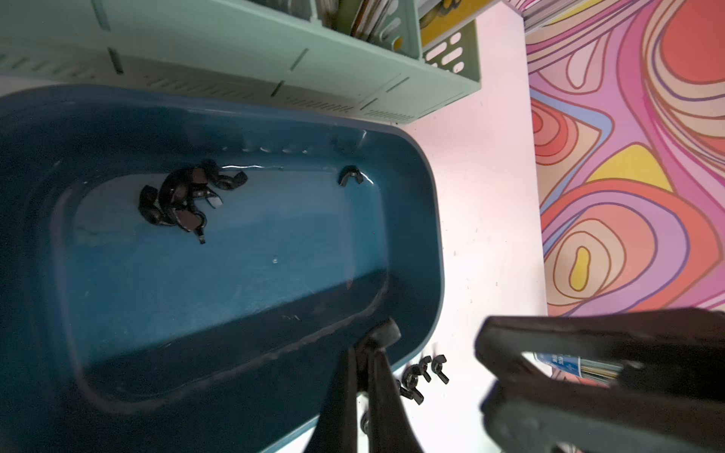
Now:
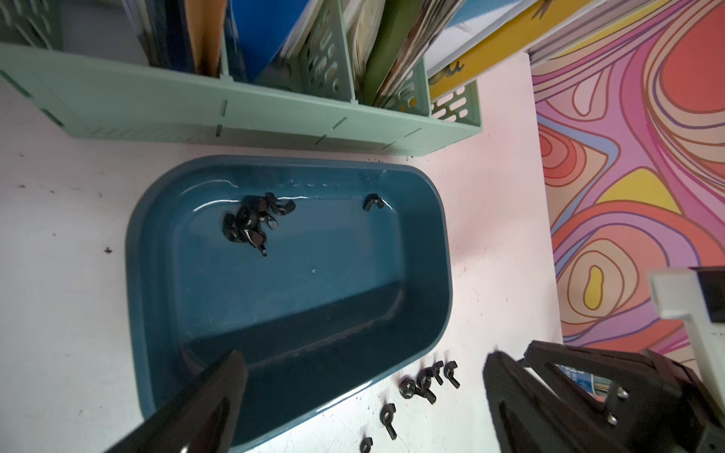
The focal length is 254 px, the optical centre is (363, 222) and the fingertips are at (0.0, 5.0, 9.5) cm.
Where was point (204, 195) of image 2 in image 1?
[104, 160]
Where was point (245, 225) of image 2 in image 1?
[170, 201]
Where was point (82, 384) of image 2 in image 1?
out of view
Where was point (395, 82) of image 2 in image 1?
[374, 11]
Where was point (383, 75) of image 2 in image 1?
[358, 5]
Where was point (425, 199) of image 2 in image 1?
[413, 169]
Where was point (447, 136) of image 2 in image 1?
[441, 92]
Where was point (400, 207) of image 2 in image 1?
[383, 181]
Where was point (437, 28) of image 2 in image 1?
out of view
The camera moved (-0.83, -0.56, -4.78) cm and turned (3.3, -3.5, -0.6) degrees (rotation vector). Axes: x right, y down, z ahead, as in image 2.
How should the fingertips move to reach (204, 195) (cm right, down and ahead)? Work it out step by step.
In image 1: (104, 160)
Lens distortion: small
Without the rotation = (104, 160) rotated by (-3.3, 3.5, 0.6) degrees = (137, 176)
Parallax in x = 137 - 204 = -67 px
Pixels from centre = 137 - 363 = -226 px
Depth = (focal length * move right - pixels from centre * move ahead) / parallax = (254 * (-0.83) - (-226) * (-4.78)) / (-67) = (-210.82 - 1080.28) / (-67) = -1291.1 / (-67) = 19.3 cm
Right of the camera ≈ -12.2 cm
Down from the camera ≈ -1.9 cm
From the fingertips = (right, down, depth) - fingertips = (-12.2, -1.9, 19.3) - (0.0, 5.0, 9.5) = (-12.2, -6.9, 9.8) cm
Is that point where the fingertips would close? no
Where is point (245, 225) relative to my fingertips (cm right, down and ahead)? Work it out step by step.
In image 1: (170, 201)
Lens distortion: small
Without the rotation = (170, 201) rotated by (-3.3, 3.5, 0.6) degrees = (194, 214)
Parallax in x = 194 - 245 = -51 px
Pixels from centre = 194 - 363 = -169 px
Depth = (focal length * move right - pixels from centre * move ahead) / parallax = (254 * (-0.83) - (-169) * (-4.78)) / (-51) = (-210.82 - 807.82) / (-51) = -1018.64 / (-51) = 20.0 cm
Right of the camera = (x - centre x) * depth / focal length = (245 - 363) * 20.0 / 254 = -9.3 cm
Down from the camera = (y - centre y) * depth / focal length = (225 - 222) * 20.0 / 254 = 0.2 cm
From the fingertips = (right, down, depth) - fingertips = (-9.3, 0.2, 20.0) - (0.0, 5.0, 9.5) = (-9.3, -4.8, 10.5) cm
Is that point where the fingertips would close? no
